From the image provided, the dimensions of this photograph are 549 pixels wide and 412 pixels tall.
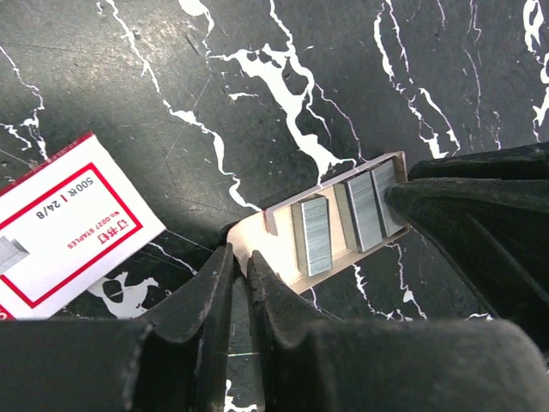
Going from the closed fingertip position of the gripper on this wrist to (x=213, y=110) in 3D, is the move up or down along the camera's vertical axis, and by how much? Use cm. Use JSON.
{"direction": "up", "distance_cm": 5.4}

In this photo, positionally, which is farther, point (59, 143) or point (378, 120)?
point (378, 120)

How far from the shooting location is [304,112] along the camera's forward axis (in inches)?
6.07

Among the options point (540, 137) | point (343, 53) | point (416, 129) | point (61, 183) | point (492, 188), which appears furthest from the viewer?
point (540, 137)

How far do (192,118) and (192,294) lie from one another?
67mm

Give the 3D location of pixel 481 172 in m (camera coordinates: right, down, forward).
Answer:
(0.082, -0.013, 0.153)

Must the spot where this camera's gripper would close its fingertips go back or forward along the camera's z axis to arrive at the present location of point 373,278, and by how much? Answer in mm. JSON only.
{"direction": "forward", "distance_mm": 44}

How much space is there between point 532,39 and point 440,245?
0.140m

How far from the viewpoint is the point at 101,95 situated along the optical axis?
0.117 meters

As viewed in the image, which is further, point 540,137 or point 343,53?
point 540,137

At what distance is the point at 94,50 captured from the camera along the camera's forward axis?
0.371 feet

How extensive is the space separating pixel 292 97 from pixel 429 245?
11.6 cm

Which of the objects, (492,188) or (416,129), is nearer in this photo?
(492,188)

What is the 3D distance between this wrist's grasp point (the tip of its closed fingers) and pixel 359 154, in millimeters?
72

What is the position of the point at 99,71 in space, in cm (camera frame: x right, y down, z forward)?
(-5.6, -4.3, 11.5)

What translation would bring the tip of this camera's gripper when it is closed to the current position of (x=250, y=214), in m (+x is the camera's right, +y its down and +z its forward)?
(0.005, -0.016, 0.003)

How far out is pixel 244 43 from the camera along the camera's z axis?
136 mm

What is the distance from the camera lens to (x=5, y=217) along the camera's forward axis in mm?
101

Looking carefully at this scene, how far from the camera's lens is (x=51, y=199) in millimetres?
106

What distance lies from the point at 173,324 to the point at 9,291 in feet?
0.226

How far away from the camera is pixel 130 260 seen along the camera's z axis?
0.432 feet

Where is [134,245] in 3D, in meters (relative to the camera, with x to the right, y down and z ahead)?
(-0.047, 0.013, 0.121)

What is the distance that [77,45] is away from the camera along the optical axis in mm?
111

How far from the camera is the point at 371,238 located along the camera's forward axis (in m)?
0.177

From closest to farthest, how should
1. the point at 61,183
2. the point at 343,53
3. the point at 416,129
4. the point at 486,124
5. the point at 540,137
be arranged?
the point at 61,183
the point at 343,53
the point at 416,129
the point at 486,124
the point at 540,137

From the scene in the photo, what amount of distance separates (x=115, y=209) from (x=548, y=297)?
0.142 meters

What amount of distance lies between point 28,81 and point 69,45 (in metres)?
0.017
